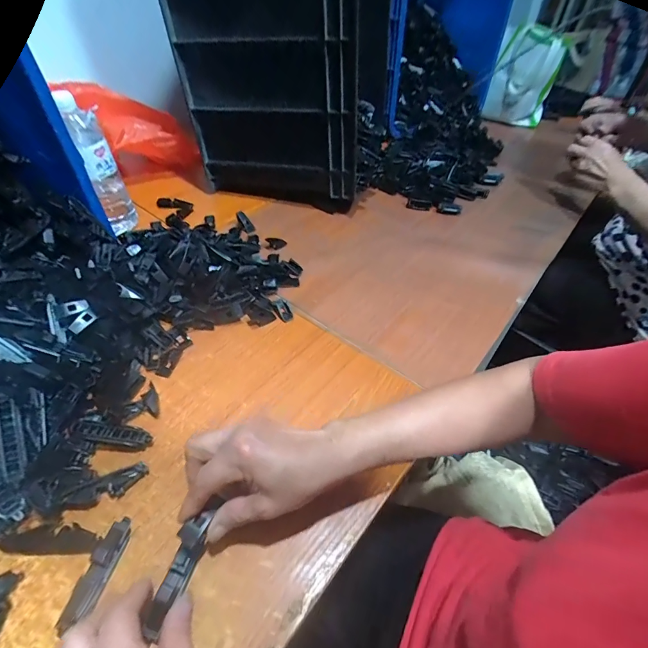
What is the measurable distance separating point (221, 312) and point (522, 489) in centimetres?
52.3

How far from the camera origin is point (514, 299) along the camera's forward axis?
56.9 centimetres

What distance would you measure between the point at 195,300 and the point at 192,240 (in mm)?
97

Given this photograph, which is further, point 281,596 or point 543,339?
point 543,339

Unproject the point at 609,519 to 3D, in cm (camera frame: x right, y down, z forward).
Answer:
(18.6, 12.8, 23.9)

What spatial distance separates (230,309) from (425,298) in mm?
293

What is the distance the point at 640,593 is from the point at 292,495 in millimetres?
213

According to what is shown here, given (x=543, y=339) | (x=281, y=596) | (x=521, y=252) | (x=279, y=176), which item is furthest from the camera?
(x=543, y=339)

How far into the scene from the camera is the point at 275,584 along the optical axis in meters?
0.307

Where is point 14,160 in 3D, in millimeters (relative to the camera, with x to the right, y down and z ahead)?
(-394, -209, 465)

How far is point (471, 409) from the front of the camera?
13.10 inches

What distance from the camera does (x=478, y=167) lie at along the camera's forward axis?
35.84 inches

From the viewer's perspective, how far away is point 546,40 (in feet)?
4.168

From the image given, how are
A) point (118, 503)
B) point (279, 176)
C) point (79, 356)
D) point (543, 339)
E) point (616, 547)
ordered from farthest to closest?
1. point (543, 339)
2. point (279, 176)
3. point (79, 356)
4. point (118, 503)
5. point (616, 547)

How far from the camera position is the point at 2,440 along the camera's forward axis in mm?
325

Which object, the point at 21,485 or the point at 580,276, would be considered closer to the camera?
the point at 21,485

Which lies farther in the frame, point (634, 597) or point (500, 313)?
point (500, 313)

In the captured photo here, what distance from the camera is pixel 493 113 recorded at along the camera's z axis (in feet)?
4.279

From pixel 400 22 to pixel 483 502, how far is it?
104.0 cm

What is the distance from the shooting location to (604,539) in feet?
0.765

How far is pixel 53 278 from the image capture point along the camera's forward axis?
482 millimetres

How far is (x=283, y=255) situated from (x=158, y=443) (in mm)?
369

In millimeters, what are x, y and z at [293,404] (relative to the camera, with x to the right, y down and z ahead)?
(-35, 93, 424)
